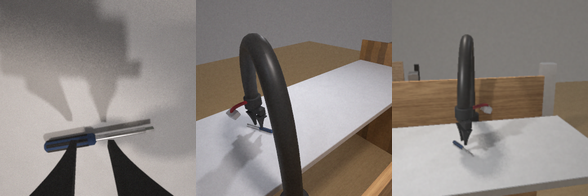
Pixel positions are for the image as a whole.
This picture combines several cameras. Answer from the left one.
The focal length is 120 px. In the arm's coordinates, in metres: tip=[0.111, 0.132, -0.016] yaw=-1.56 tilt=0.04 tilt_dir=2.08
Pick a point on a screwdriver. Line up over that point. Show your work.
Screwdriver: at (90, 139)
Spot straight below the gripper: (91, 129)
Offset right in the image ≈ -0.002 m
Offset up in the image ≈ -0.005 m
Image right, in the arm's axes = (cos(yaw), sin(yaw)) = (cos(-1.56), sin(-1.56)) = (0.011, -1.000)
Image up, in the arm's axes = (-sin(yaw), cos(yaw)) = (1.000, 0.011)
Move = offset right × image right + offset up × image up = -0.002 × (0.011, -1.000) + (-0.005) × (1.000, 0.011) = (-0.005, 0.002) m
Goal = tip + move = (0.111, 0.132) + (-0.005, 0.002) = (0.106, 0.134) m
Length of the move = √((-0.005)² + 0.002²) = 0.005 m
Lined up already (within 0.02 m)? 0.005 < 0.02, so yes
